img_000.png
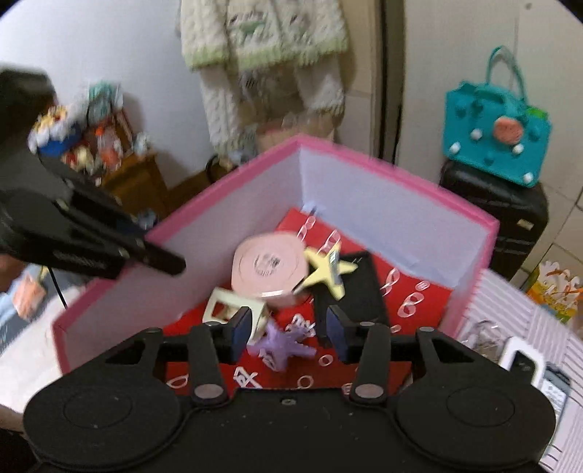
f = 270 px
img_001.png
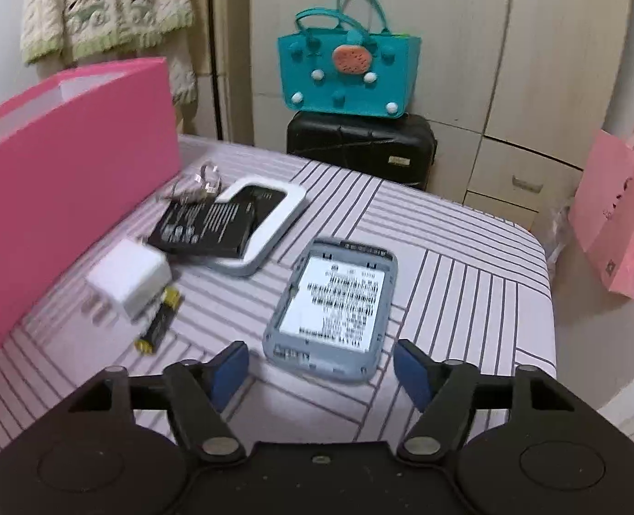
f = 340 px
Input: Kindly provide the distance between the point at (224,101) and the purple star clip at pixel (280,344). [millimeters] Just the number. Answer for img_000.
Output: 849
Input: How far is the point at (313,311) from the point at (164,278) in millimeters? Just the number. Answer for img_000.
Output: 134
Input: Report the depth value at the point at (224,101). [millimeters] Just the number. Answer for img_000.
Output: 795
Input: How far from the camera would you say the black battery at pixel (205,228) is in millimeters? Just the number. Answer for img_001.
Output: 208
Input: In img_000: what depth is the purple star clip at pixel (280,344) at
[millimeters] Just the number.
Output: 215
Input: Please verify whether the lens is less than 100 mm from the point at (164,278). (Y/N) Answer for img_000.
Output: N.
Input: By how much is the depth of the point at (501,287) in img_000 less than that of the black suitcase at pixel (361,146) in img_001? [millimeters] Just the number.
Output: 520
